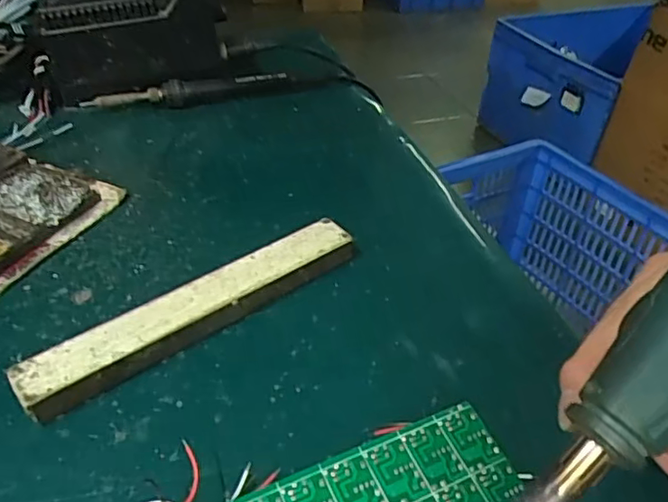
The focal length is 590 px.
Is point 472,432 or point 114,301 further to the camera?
point 114,301

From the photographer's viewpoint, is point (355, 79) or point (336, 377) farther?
point (355, 79)

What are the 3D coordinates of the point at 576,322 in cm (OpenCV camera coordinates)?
(48.7, 14.4, 118.1)

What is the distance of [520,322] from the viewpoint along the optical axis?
34.5cm

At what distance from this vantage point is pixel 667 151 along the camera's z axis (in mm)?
1324

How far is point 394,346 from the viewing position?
1.077 feet

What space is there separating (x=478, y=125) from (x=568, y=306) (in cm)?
99.7

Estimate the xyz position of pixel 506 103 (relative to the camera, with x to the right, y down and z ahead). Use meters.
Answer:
(0.499, -0.426, 1.696)

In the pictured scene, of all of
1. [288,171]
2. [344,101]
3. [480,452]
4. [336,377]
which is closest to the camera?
[480,452]

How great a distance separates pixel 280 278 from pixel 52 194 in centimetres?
16.9

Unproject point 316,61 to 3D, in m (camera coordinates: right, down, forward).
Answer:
(-0.017, -0.181, 0.563)

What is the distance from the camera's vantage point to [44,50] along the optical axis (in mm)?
497

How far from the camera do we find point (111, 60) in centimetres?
49.9

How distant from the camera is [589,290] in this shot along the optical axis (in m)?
1.134

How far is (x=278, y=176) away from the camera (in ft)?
1.476

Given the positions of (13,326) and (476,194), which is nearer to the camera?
(13,326)

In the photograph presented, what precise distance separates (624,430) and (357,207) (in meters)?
0.276

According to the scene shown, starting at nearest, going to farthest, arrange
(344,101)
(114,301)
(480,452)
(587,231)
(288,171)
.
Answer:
(480,452), (114,301), (288,171), (344,101), (587,231)

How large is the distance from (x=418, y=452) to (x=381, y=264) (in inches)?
5.77

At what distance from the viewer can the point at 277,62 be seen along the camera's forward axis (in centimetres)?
54.2

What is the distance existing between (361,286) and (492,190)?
83.9 centimetres

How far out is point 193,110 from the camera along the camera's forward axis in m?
0.521
